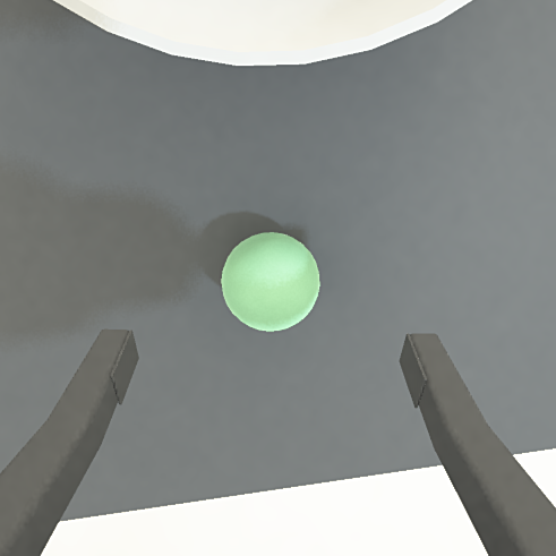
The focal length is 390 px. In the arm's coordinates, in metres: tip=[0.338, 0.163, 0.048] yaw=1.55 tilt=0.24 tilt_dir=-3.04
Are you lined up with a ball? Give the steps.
Ball: pixel (271, 281)
Spot straight below the gripper: (272, 303)
Gap right in the picture ≈ 0.000 m
Gap up in the picture ≈ 0.008 m
Picture right, in the arm's axes = (cos(yaw), sin(yaw)) = (cos(1.55), sin(1.55)) = (0.021, 1.000)
Picture up, in the arm's axes = (-sin(yaw), cos(yaw)) = (-1.000, 0.021)
Move = gap right * picture right + gap up * picture up = 0.000 * (0.021, 1.000) + 0.008 * (-1.000, 0.021) = (-0.008, 0.000) m
Goal = tip + move = (0.338, 0.163) + (-0.008, 0.000) = (0.330, 0.163) m
Distance to move = sqrt((-0.008)^2 + 0.000^2) = 0.008 m
Lined up (within 0.02 m)? 0.008 < 0.02, so yes
